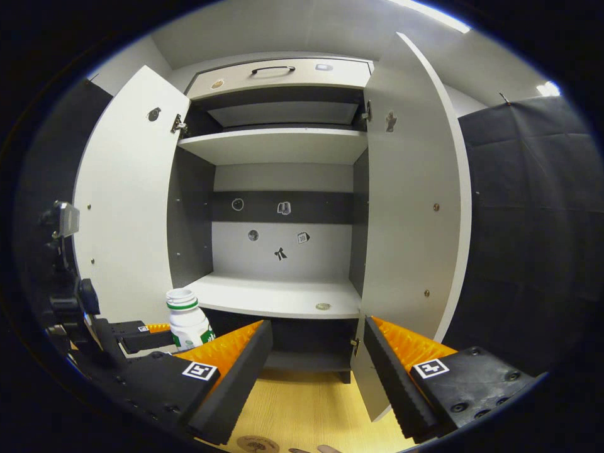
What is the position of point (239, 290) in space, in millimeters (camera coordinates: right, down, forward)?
(-173, 198, 508)

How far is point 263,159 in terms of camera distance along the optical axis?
1.990 ft

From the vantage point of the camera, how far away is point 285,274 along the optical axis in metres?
0.658

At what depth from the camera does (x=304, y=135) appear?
42.4 cm

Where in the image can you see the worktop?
(313, 409)

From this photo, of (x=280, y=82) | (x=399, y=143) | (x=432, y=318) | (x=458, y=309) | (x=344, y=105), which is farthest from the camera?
(x=458, y=309)

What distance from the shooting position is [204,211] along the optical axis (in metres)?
0.607

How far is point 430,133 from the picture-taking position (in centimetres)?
15.9

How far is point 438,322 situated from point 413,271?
7.9 cm

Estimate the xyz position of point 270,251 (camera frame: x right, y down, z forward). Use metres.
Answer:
(-0.106, 0.095, 0.656)

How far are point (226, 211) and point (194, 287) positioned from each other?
0.304 m

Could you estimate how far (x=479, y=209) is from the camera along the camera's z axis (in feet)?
2.331

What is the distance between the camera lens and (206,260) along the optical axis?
0.626 m

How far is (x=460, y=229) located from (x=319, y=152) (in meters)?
0.476

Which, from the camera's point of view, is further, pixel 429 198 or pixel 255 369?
pixel 429 198

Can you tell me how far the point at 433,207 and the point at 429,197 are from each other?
0.050 ft

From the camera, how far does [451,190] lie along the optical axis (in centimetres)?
14.0

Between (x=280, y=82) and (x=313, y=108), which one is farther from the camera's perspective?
(x=313, y=108)
